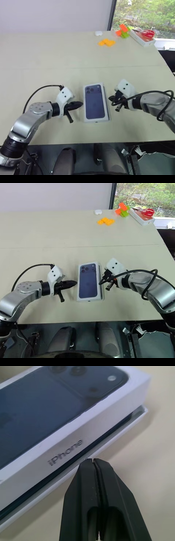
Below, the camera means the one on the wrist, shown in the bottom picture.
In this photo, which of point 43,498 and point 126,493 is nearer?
point 126,493

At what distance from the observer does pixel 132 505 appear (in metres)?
0.062

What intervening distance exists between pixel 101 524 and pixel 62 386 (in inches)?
3.92

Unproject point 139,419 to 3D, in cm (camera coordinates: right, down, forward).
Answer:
(4.5, -3.0, 12.6)

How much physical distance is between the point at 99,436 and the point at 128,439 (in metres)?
0.038

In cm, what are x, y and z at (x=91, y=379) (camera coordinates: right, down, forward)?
(0.3, -5.9, 11.4)

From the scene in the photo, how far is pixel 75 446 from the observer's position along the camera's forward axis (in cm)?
9.7

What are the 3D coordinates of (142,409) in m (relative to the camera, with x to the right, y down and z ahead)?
(0.048, -0.038, 0.126)

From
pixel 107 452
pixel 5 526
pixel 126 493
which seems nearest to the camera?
pixel 126 493

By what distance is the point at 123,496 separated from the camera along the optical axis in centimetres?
6.4

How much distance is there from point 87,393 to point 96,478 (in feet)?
0.221

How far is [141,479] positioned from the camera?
4.78 inches

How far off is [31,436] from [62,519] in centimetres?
5.4

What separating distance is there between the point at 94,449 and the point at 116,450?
0.027m

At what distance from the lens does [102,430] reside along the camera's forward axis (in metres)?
0.108

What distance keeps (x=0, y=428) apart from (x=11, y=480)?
3.7cm

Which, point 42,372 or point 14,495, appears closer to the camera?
point 14,495

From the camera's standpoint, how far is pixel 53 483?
3.99 inches

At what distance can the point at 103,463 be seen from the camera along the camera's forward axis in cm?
8.5

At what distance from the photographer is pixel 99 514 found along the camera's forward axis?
6.0cm

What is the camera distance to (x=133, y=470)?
12.4cm

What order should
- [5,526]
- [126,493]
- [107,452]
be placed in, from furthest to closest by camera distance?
[107,452]
[5,526]
[126,493]
